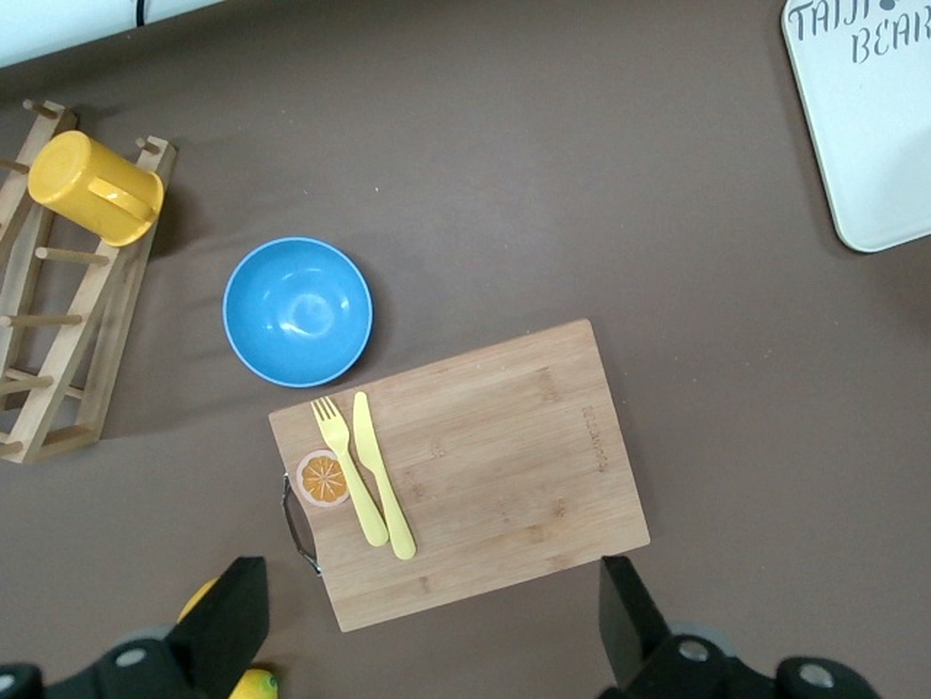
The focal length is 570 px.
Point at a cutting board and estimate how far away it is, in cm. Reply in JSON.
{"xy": [505, 455], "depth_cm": 55.5}
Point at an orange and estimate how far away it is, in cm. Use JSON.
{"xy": [322, 481], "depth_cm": 55.3}
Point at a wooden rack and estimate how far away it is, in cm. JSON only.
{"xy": [95, 321], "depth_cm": 50.6}
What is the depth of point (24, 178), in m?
0.49
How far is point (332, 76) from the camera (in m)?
0.54
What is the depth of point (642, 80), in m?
0.54
